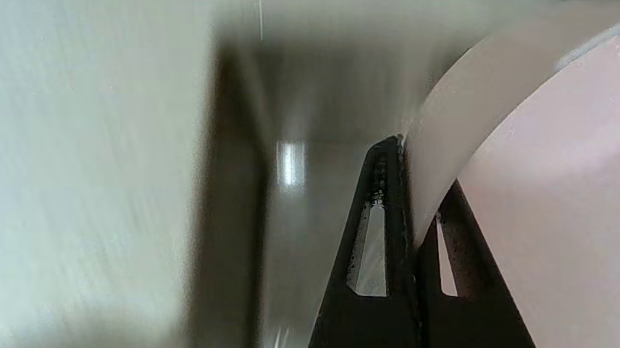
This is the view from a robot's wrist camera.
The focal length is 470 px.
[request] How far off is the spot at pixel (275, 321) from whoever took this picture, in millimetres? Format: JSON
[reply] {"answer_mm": 447}
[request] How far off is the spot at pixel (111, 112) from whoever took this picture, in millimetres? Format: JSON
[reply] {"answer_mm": 272}
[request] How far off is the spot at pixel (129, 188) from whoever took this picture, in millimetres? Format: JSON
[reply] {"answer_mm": 257}
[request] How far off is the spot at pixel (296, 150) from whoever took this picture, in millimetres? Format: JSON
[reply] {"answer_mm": 475}
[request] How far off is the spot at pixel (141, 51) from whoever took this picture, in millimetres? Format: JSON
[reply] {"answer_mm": 286}
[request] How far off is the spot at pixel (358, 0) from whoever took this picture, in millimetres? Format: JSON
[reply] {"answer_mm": 326}
